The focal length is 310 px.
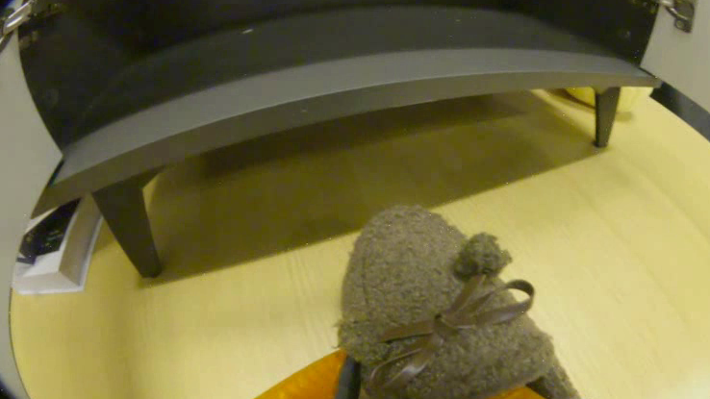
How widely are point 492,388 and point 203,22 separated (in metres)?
0.401

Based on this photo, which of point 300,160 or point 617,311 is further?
point 300,160

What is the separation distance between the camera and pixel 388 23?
0.210 meters

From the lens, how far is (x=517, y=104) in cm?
30.7

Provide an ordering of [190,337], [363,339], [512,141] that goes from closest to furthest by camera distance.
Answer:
[363,339]
[190,337]
[512,141]

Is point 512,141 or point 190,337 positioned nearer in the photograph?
point 190,337

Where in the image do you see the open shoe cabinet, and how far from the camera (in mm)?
(308, 66), 149 mm

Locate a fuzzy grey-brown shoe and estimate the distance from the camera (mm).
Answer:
(433,311), 101 mm

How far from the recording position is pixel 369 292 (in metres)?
0.117

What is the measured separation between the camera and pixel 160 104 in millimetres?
139

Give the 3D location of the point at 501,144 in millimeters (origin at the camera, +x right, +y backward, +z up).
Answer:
(135, -257, 58)

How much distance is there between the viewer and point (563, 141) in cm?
25.6

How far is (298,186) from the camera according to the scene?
0.245m

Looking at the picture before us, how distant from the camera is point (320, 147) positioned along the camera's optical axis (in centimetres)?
27.4

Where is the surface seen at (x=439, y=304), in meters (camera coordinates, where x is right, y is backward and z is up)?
(0.030, -0.103, -0.044)

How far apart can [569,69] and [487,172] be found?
0.116m

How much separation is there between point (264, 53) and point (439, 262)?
17.7 centimetres

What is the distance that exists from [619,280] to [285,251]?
23.7 centimetres

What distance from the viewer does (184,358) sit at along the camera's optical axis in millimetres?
151
